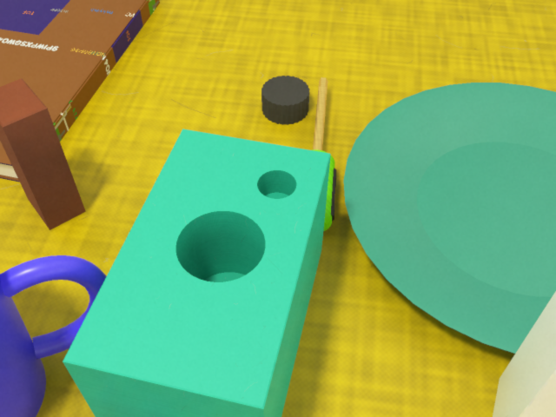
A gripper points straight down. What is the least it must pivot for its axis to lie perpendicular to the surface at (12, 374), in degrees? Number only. 86
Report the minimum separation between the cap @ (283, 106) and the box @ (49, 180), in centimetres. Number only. 13.5
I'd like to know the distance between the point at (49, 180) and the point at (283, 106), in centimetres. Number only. 15.4
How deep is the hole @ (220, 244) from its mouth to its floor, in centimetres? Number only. 4.6
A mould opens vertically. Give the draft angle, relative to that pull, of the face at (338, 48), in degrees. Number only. 90
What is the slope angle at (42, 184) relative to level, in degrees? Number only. 90
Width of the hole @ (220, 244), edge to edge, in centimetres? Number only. 3.6
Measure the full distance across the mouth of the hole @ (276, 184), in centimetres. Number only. 1.7
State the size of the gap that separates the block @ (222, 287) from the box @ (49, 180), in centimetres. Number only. 6.8
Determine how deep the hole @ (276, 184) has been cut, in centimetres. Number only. 1.5
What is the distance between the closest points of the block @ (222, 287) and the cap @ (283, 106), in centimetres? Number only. 9.8
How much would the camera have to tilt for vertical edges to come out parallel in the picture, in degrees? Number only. 49
